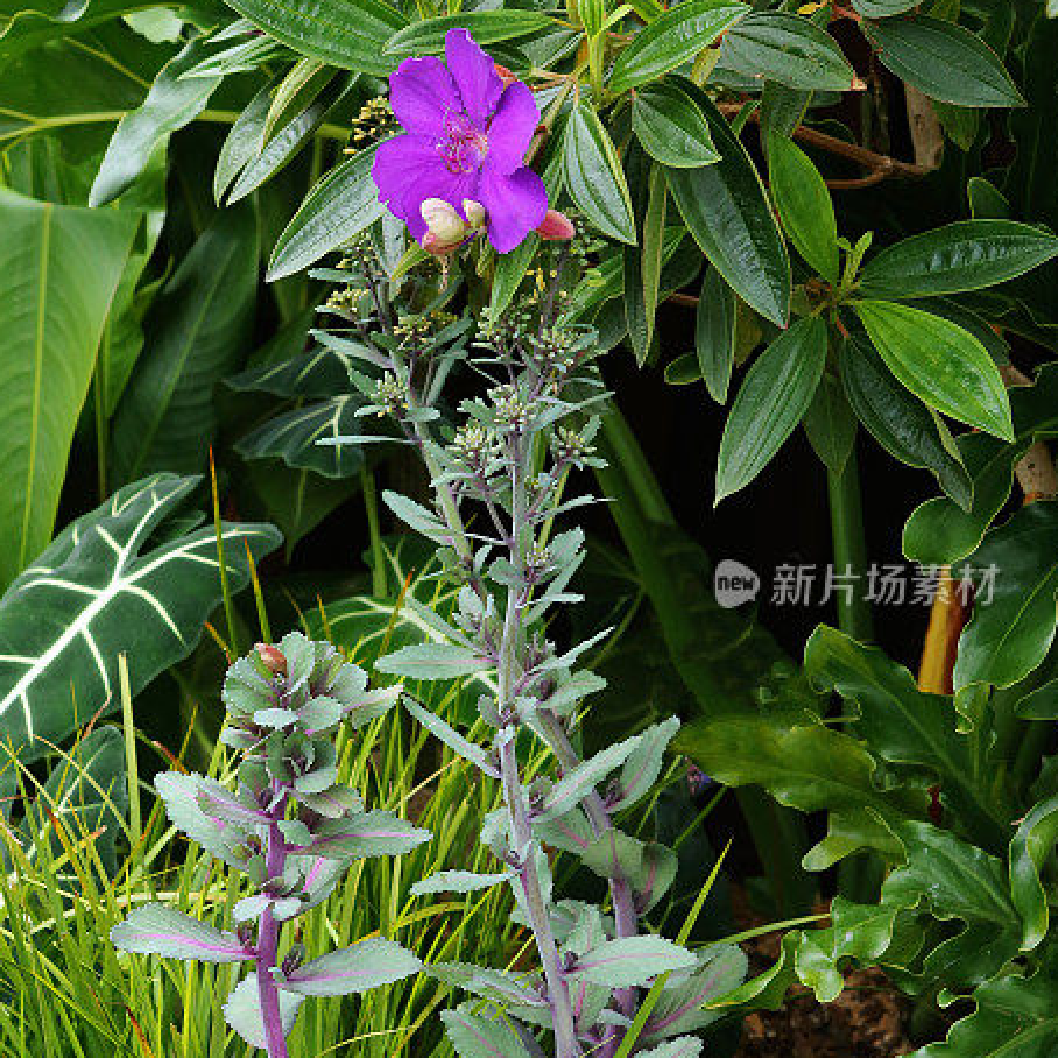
Operator: From where the camera stands, is the green leaf at 68,642 or the purple flower closer?
1: the purple flower 2: the green leaf
Robot: 1
Operator: check: width of the purple flower < 3 cm?
1: Yes 2: No
Robot: 2
Operator: How much distance lies between the purple flower at 462,145 and the green leaf at 68,642, point to point?
1: 26 cm 2: 53 cm 3: 13 cm
Robot: 2
